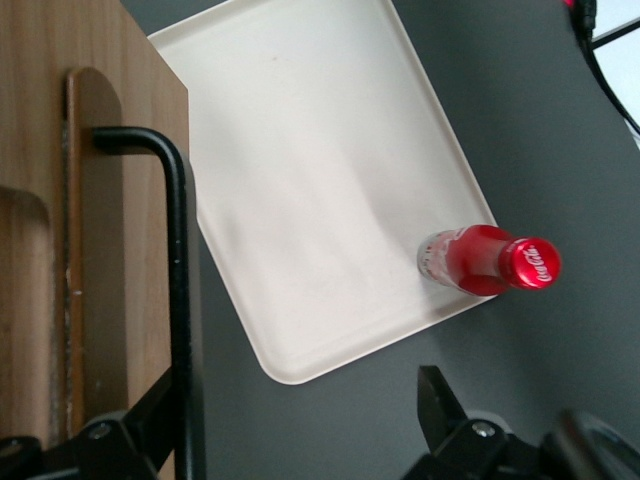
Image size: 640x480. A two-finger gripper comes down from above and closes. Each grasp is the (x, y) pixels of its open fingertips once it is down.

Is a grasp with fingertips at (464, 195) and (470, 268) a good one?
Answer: No

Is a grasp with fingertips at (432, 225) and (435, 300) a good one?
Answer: No

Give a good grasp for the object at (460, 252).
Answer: [[476, 307], [526, 208]]

